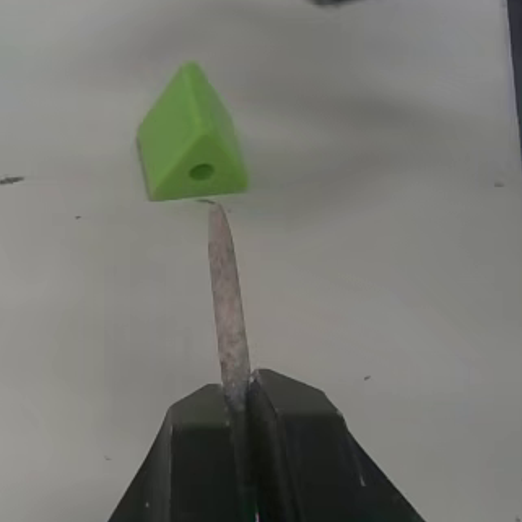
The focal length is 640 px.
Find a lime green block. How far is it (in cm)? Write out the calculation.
Location: (191, 156)
Endpoints: (174, 76), (200, 195)
Size in pixels = √((200 − 174)² + (195 − 76)²) = 122 px
Real size ≈ 3.7 cm
Depth = focal length × real size / size in pixels = 640 × 3.7 / 122 = 19.4 cm
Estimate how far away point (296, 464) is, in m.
0.07
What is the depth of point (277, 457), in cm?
7.4
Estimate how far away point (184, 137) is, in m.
0.18
